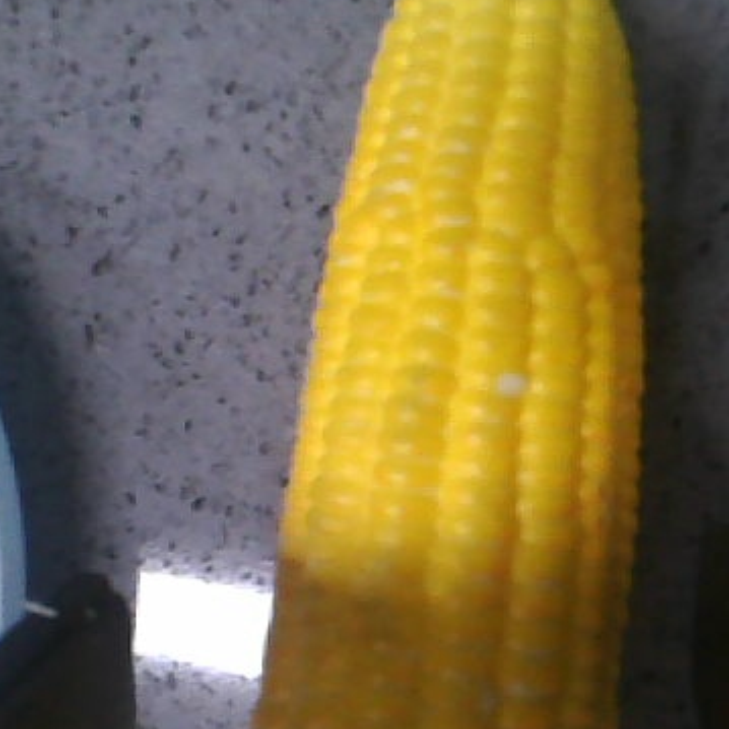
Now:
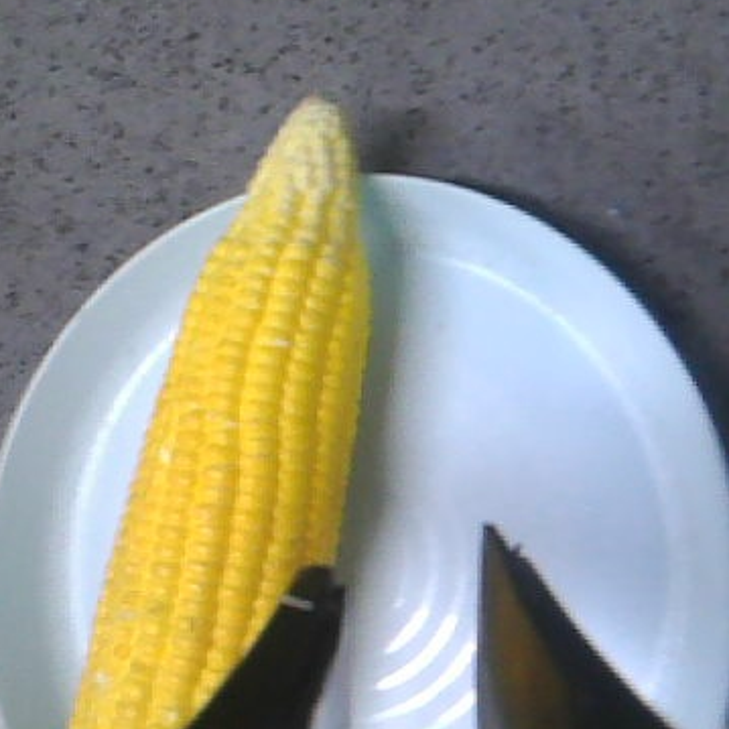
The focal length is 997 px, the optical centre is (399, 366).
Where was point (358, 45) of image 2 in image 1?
out of view
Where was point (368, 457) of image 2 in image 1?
out of view
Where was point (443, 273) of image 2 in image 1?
out of view
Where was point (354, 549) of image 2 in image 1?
out of view
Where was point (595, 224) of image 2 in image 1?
out of view
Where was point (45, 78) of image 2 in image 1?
out of view
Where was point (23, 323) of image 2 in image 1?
out of view
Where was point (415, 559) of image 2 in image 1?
out of view
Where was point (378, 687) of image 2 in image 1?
out of view
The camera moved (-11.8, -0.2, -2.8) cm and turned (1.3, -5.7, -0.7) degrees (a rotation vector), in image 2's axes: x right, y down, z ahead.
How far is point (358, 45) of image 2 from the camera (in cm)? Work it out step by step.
Same point in image 1: out of view, so can't triangulate
Estimated depth ≈ 25.8 cm
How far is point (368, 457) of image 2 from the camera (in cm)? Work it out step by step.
Same point in image 1: out of view, so can't triangulate
Estimated depth ≈ 24.3 cm
